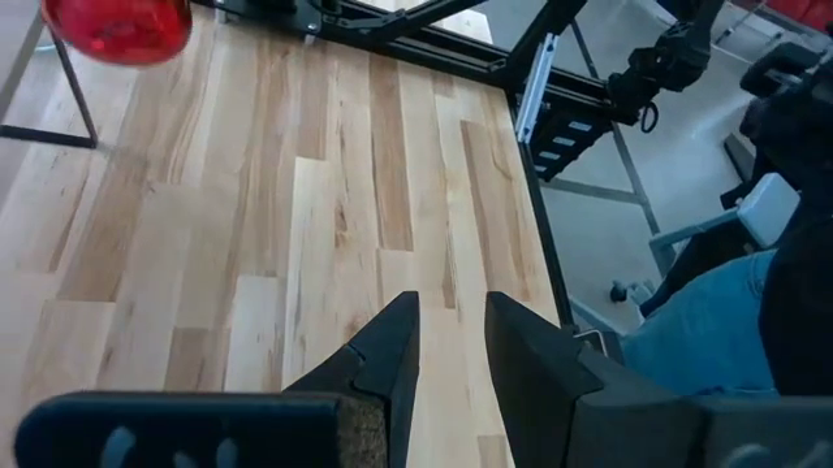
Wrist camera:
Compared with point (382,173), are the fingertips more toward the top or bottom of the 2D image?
bottom
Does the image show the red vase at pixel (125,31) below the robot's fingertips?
no
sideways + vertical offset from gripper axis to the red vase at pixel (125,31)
left 16.6 centimetres and up 8.2 centimetres
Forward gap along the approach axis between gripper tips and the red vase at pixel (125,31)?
14.7 centimetres
